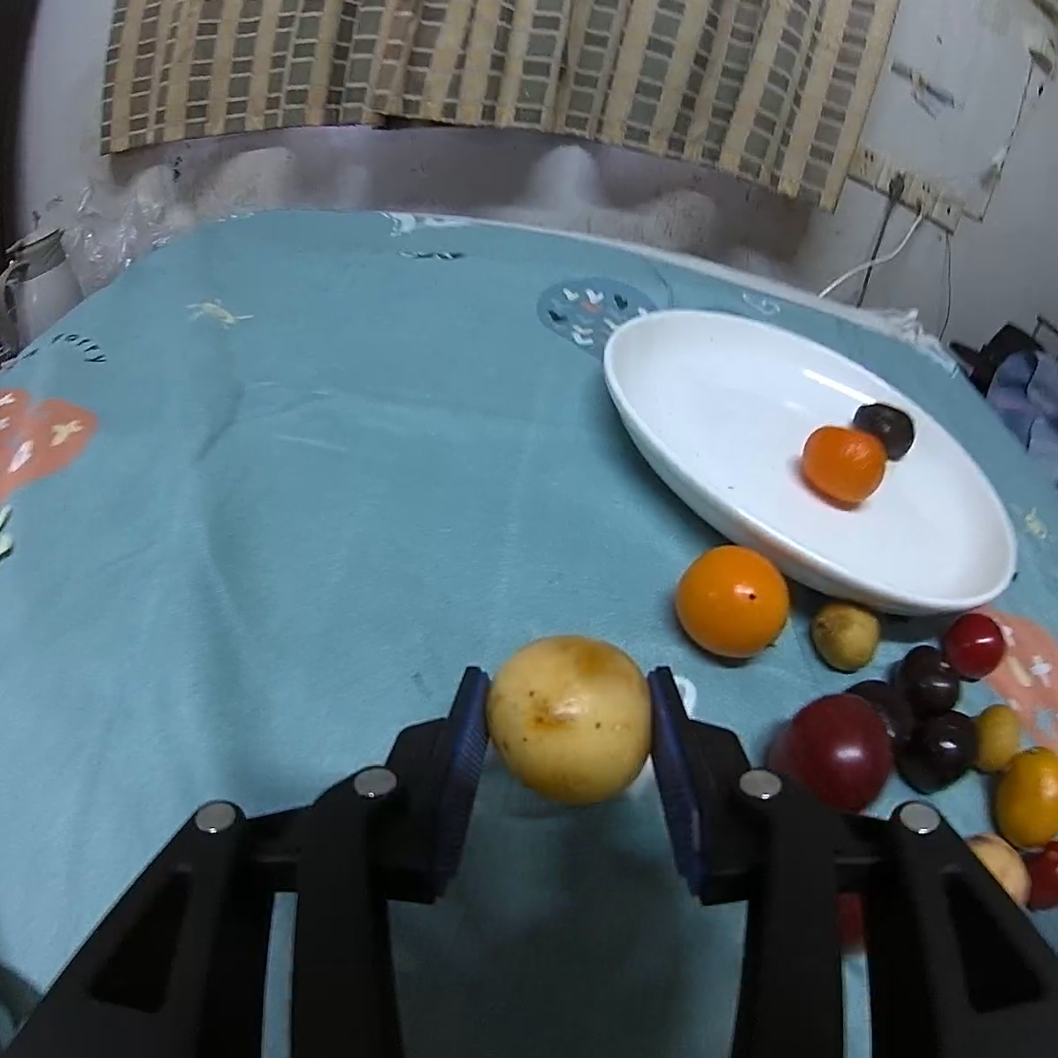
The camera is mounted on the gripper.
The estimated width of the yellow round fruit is 1.3 in.
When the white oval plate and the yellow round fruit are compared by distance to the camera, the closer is the yellow round fruit.
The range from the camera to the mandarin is 9.5 in.
